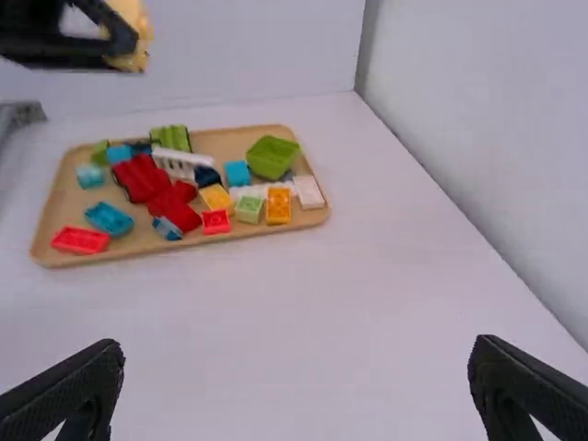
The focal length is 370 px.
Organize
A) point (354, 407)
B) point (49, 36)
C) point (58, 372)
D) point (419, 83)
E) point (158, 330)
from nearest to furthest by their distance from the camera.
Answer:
point (58, 372), point (49, 36), point (354, 407), point (158, 330), point (419, 83)

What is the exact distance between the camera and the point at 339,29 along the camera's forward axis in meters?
0.727

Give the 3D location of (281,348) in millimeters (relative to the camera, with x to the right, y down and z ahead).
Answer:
(-12, 130, 369)

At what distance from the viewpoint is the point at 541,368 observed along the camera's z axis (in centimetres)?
7.1

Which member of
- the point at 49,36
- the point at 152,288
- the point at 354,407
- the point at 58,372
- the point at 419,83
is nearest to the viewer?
the point at 58,372

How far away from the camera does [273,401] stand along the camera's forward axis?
33.1 cm

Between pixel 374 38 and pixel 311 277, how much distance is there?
0.559m

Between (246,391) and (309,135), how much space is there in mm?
471

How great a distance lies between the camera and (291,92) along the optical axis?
0.788 metres

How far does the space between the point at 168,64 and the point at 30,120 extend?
0.277 metres

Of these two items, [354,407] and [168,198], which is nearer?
[354,407]

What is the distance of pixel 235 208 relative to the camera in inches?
19.09

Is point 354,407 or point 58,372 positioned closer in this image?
point 58,372

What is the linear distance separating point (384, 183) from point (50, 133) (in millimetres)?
597

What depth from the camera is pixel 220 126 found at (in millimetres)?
691

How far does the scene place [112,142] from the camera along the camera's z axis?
629 millimetres

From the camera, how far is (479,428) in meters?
0.318

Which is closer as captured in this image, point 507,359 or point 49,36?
point 507,359

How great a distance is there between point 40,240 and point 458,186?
1.952ft

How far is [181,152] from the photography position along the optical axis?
539 millimetres

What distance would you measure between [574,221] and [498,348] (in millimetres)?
408

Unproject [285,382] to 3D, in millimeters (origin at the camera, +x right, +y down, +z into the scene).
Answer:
(-8, 155, 344)

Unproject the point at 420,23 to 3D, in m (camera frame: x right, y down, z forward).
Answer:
(0.209, -0.325, 0.599)
